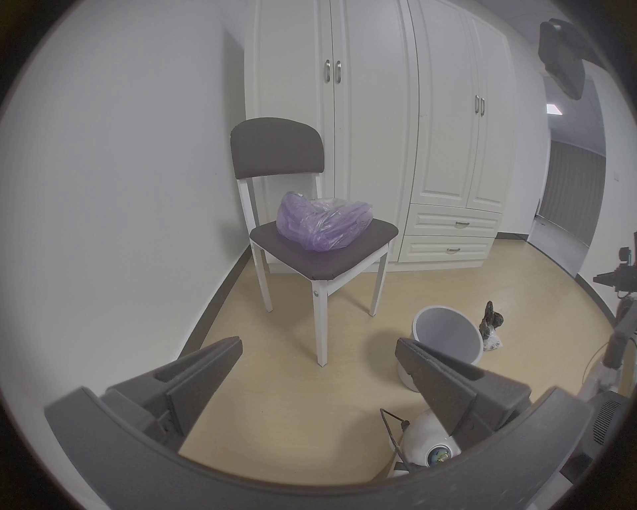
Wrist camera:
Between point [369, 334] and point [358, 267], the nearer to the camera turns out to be point [358, 267].
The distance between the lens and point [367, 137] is 66.0 cm.
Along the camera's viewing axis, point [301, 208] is 39.4 cm out.
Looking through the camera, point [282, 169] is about 56.4 cm away.
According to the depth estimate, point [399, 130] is 63.3 cm from the camera.
